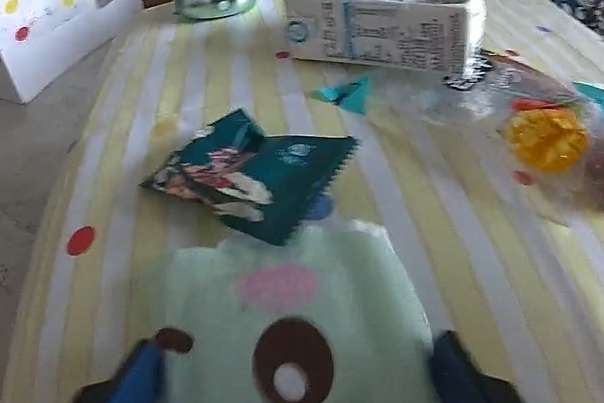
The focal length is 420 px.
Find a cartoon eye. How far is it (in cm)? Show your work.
Position in the image: (293, 357)
Edge pixels: (252, 365), (333, 365)
Apparent size = 333 − 252 = 81 px
True size ≈ 2.2 cm
Depth = focal length × true size ÷ apparent size = 420 × 2.2 ÷ 81 = 11.4 cm
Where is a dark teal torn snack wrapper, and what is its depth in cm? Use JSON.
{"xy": [260, 183], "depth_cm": 14.5}
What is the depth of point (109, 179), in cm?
18.1
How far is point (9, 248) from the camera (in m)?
0.73
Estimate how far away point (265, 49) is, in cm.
24.7
